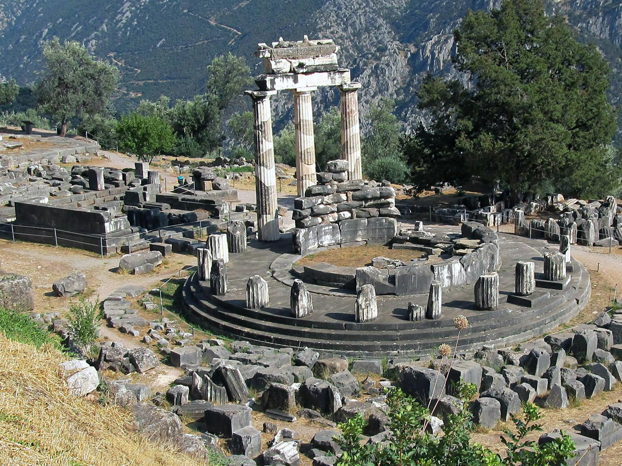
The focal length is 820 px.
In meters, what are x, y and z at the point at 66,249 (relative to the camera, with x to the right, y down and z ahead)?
(-8.56, 0.63, 30.17)

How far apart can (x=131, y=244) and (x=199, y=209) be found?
518cm

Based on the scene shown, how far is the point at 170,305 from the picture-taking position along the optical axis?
78.4 feet

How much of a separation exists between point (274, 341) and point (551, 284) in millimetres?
8318

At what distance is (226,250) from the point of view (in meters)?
24.6

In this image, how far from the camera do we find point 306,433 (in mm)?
15531

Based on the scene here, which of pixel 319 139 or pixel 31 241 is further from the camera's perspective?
pixel 319 139

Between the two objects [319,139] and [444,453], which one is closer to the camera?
[444,453]

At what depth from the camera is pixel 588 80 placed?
112 feet

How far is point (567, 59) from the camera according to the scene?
34.2m

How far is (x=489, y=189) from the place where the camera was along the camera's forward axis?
122 ft

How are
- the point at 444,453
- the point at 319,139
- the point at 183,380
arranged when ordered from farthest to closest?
the point at 319,139, the point at 183,380, the point at 444,453

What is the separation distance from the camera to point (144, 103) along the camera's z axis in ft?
203

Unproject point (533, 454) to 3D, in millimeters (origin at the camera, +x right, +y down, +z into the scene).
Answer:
(2117, 2115, 7472)

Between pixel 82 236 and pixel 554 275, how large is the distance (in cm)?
1654

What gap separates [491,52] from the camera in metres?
34.3

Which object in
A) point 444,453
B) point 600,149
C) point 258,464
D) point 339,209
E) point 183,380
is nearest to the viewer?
point 444,453

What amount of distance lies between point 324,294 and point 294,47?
12998 millimetres

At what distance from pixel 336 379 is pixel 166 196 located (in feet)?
67.4

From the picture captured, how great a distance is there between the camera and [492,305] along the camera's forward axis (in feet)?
67.4

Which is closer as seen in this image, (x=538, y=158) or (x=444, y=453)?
(x=444, y=453)

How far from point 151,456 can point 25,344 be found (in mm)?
4045

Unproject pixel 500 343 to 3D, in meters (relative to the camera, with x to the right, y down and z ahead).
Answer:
(4.72, 2.76, 19.82)
